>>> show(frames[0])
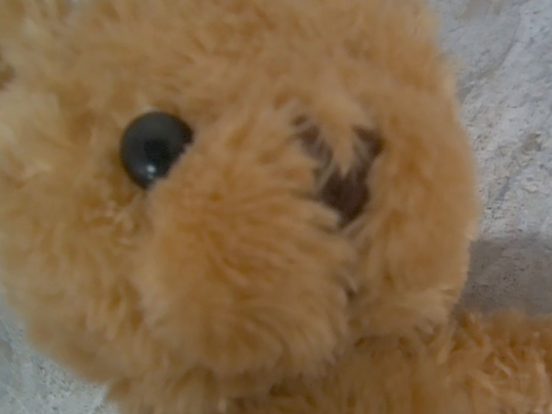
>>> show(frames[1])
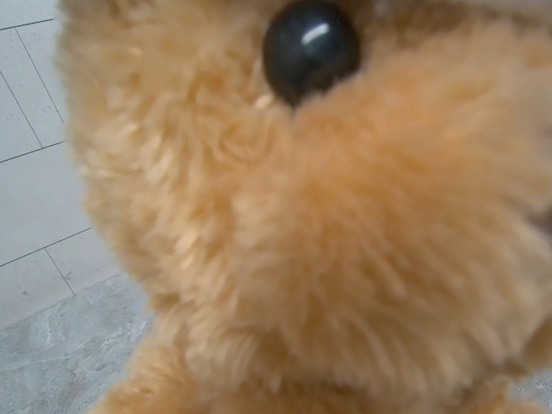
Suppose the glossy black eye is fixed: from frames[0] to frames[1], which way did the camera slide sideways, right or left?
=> Left.
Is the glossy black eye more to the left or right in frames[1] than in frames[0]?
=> Right.
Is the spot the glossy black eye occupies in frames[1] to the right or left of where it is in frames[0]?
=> Right.
